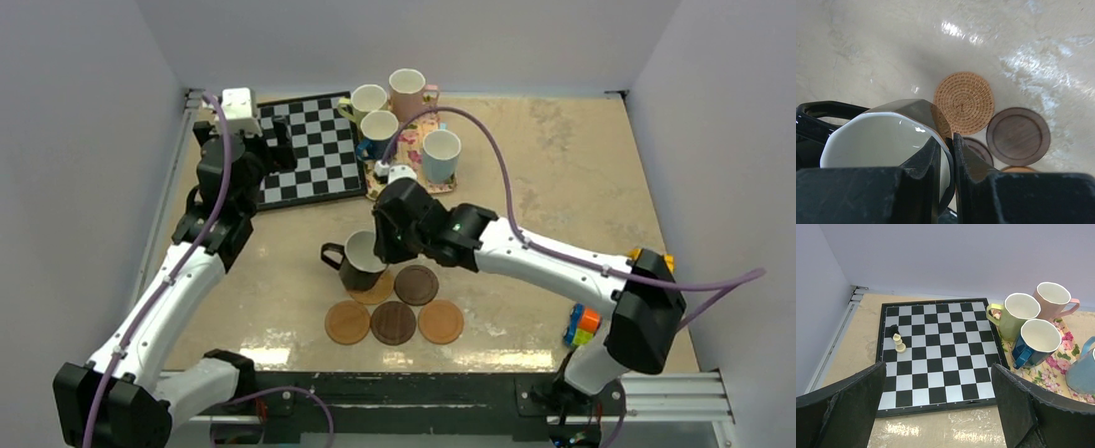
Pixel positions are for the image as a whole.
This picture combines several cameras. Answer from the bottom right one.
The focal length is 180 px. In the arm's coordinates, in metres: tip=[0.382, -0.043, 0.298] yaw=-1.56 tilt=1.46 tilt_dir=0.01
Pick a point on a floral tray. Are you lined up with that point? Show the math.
Floral tray: pixel (1058, 364)
Spot straight below the gripper: (940, 427)
Error right in the image: about 0.299 m
Error up in the image: about 0.147 m
Image right, in the arm's axes = (cos(yaw), sin(yaw)) = (cos(-1.56), sin(-1.56)) = (0.011, -1.000)
Image up, in the arm's axes = (-sin(yaw), cos(yaw)) = (1.000, 0.011)
Move = error right * image right + error up * image up = 0.299 * (0.011, -1.000) + 0.147 * (1.000, 0.011) = (0.150, -0.297) m
Goal = tip + move = (0.382, -0.043) + (0.150, -0.297) = (0.532, -0.340) m
Distance to move = sqrt(0.150^2 + (-0.297)^2) = 0.333 m
Lined up (within 0.02 m)? 0.333 >= 0.02, so no
